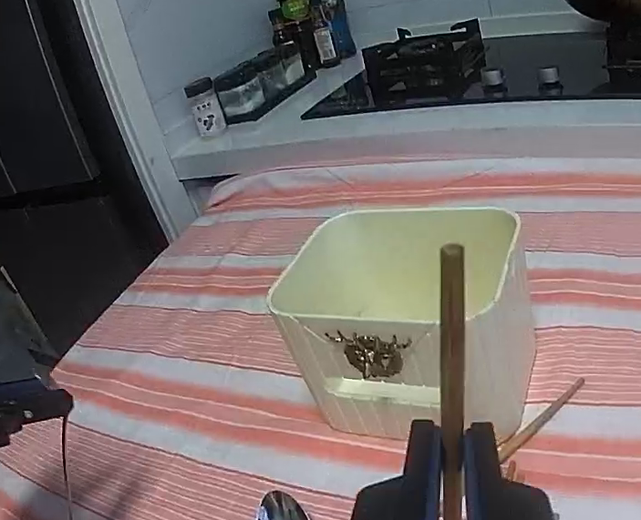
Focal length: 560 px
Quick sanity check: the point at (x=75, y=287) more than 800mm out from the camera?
yes
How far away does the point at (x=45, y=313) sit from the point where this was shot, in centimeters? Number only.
168.3
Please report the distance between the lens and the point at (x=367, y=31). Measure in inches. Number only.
51.7
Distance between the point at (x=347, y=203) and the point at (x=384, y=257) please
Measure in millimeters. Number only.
293
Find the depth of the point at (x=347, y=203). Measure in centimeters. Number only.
74.5
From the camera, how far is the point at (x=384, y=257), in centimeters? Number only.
46.2
